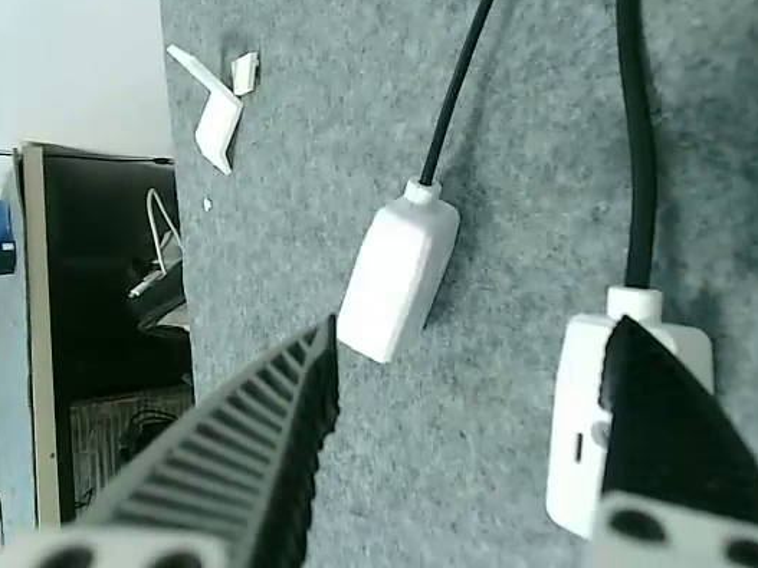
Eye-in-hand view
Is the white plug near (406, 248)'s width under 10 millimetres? no
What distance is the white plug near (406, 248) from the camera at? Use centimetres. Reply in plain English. The camera is separated from the white plug near (406, 248) by 19.6 centimetres.
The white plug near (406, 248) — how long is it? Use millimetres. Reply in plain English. Based on the photo, the length of the white plug near (406, 248) is estimated at 58 millimetres.
